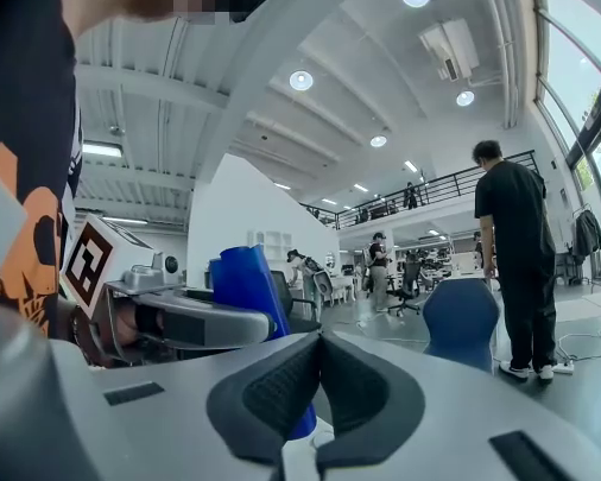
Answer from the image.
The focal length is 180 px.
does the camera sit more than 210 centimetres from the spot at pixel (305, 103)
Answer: yes
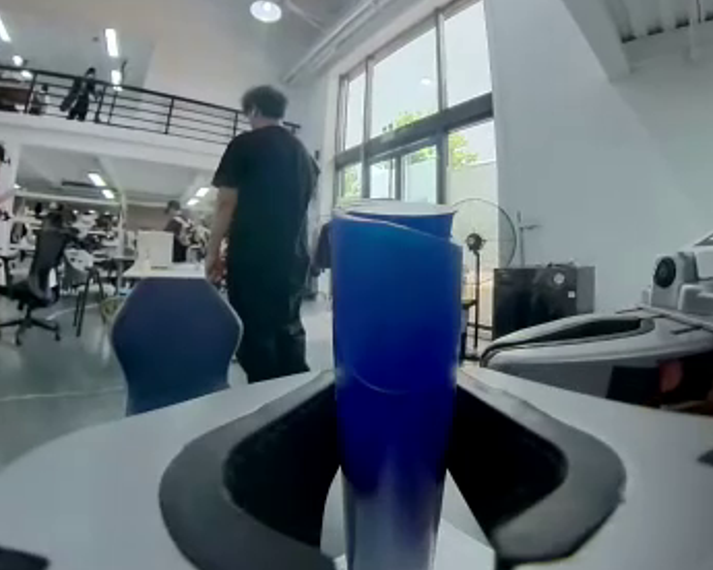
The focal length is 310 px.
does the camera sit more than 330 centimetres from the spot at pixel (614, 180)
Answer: no
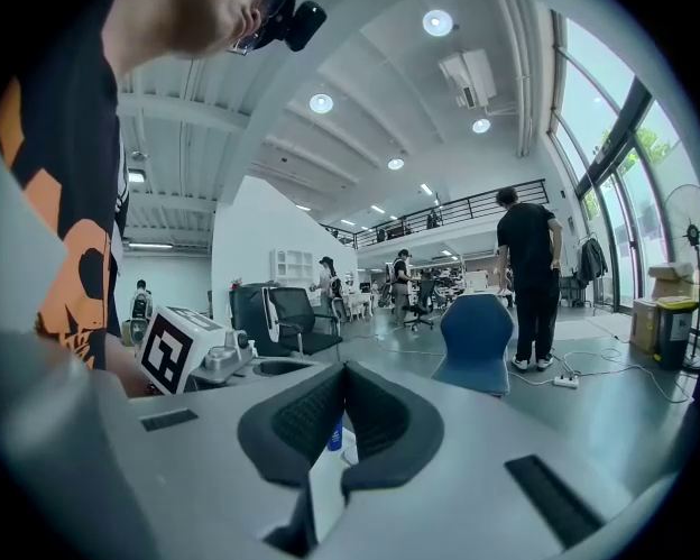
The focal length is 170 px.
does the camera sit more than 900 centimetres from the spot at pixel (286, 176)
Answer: no
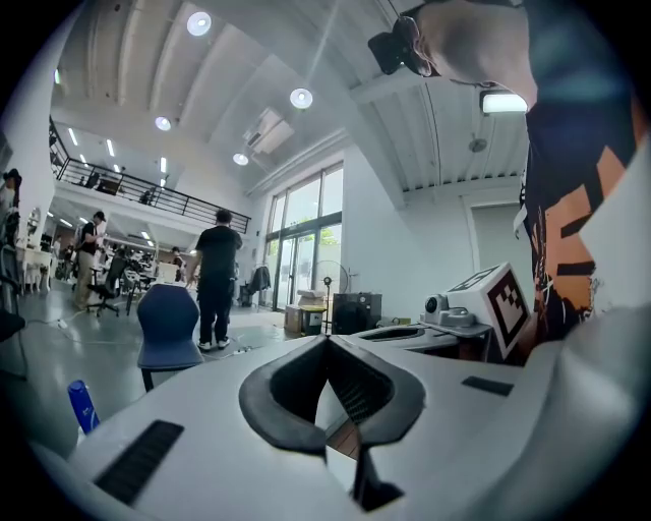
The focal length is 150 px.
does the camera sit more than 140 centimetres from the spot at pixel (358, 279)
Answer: yes
